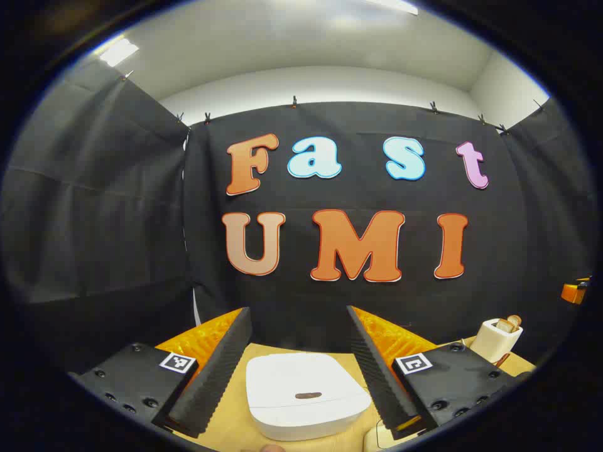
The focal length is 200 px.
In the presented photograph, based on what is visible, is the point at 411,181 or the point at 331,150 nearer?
the point at 411,181

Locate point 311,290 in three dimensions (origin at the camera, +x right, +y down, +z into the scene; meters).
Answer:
(0.040, 0.294, 0.763)

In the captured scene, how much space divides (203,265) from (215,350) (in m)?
0.967

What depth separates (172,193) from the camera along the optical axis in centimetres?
84.8

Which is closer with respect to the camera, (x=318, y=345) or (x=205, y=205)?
(x=318, y=345)

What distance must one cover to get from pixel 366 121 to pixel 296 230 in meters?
0.637

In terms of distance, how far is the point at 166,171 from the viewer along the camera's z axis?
2.656 feet

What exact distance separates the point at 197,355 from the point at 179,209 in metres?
1.016

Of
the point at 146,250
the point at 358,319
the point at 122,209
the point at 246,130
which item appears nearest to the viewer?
the point at 358,319

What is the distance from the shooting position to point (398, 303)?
0.668 metres

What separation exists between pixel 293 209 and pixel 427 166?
23.91 inches

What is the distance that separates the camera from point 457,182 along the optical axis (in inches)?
25.12

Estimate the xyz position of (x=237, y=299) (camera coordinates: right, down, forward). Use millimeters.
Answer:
(-303, 401, 866)

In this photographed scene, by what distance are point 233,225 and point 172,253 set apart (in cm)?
33.9

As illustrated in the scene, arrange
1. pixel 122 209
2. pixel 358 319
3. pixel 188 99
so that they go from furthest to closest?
pixel 188 99 > pixel 122 209 > pixel 358 319

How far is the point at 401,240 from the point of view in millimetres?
685

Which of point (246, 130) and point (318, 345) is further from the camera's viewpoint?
point (246, 130)

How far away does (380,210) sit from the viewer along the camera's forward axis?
0.714 meters

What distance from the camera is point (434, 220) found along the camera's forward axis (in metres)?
0.656

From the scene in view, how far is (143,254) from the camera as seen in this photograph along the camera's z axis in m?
0.607

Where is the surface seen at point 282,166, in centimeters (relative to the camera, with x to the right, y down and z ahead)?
(-7.9, -29.8, 83.9)

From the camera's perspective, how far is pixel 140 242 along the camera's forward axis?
603 mm

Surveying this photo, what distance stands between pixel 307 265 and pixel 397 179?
1.729ft
